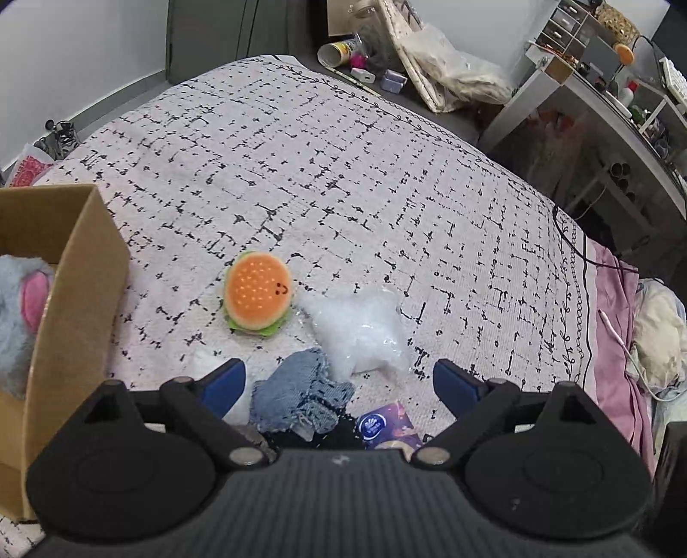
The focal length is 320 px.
| gripper opening for the burger plush seen at (x=258, y=285) | 4.9 cm |
| closer one (the blue cloth seen at (x=299, y=394), the burger plush seen at (x=258, y=285)) | The blue cloth |
